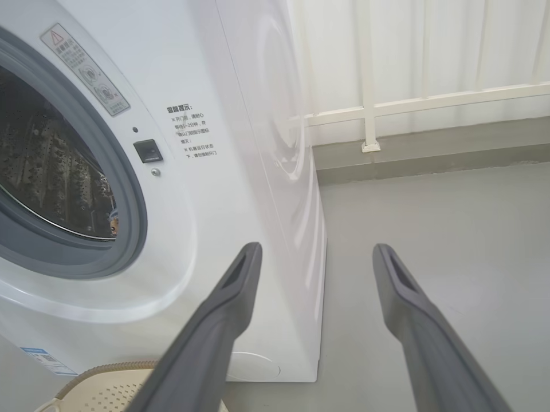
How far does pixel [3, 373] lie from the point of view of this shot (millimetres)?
730 mm
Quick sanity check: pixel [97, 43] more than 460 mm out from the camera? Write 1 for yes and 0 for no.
0
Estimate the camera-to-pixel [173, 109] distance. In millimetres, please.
257 mm
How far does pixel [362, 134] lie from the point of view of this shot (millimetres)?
1251 mm
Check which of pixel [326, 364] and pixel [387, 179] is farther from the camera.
pixel [387, 179]
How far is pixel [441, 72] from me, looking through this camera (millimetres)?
1045 mm
